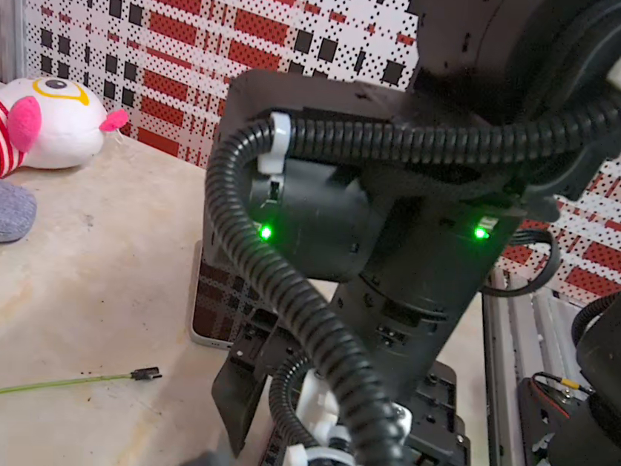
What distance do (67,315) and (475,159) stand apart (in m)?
0.31

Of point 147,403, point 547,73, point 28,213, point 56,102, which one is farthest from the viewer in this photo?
point 56,102

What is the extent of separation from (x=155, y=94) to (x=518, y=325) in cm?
53.0

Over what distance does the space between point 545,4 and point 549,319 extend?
49.9 cm

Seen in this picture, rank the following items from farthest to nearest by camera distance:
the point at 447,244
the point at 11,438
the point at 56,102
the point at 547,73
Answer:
the point at 56,102, the point at 11,438, the point at 447,244, the point at 547,73

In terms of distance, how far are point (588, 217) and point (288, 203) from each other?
557 millimetres

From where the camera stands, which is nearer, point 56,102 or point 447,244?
point 447,244

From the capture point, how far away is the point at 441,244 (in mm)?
214

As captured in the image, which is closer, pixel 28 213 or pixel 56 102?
pixel 28 213

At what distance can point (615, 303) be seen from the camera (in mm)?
348

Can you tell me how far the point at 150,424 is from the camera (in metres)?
0.31

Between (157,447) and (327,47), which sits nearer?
(157,447)

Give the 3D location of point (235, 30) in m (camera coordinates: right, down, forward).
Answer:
(-0.098, -0.231, 0.642)

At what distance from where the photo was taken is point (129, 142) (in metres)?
0.65

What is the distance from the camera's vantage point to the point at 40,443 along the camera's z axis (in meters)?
0.27

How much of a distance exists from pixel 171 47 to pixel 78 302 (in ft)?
1.33

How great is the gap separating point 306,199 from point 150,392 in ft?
0.70

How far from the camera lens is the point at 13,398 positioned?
0.28 metres

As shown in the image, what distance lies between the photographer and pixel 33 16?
0.69 metres

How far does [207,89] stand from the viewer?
67.8cm

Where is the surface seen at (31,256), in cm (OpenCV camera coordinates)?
(-24.1, 1.8, 39.7)

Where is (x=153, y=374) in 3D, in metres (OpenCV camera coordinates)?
(-0.112, 0.094, 0.334)

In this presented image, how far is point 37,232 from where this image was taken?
42.7cm
